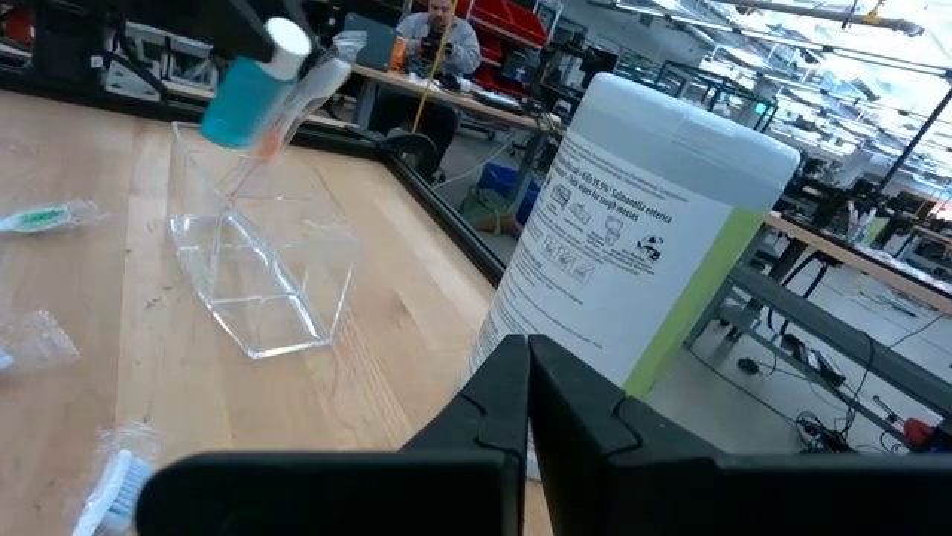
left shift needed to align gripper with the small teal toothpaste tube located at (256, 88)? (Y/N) Y
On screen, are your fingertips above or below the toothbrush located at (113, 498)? In the 2D image, the fingertips are above the toothbrush located at (113, 498).
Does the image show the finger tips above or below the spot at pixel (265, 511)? In the image, the finger tips are above the spot at pixel (265, 511).
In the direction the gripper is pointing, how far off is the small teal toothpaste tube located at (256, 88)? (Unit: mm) About 169 mm.
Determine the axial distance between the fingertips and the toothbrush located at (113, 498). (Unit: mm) Approximately 44 mm.
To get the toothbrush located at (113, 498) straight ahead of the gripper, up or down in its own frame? To aim directly at the toothbrush located at (113, 498), the end effector must shift, in its own frame, down.
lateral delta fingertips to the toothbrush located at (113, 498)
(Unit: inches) Approximately 5.9 in to the left.
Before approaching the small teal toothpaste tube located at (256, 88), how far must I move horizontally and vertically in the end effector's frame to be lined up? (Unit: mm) The gripper should go 125 mm to the left and 56 mm up.
